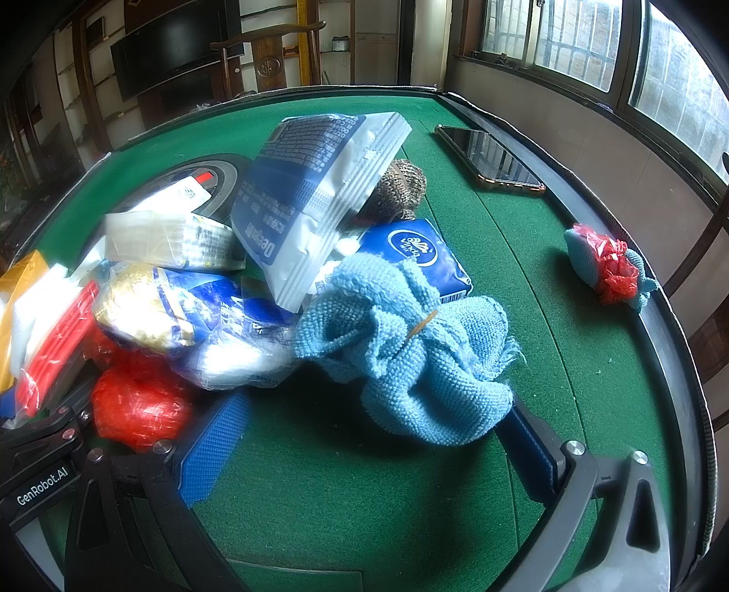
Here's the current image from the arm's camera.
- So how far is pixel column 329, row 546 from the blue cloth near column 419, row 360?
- roughly 7.6 centimeters
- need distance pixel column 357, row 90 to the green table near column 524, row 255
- Approximately 49.5 centimeters.
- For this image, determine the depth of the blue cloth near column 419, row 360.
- It's roughly 7.2 centimeters from the lens.
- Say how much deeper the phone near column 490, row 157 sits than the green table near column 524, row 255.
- That's about 7.5 centimeters.
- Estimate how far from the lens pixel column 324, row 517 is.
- The depth is 7.9 centimeters.
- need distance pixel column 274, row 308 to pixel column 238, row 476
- About 6.7 centimeters apart.
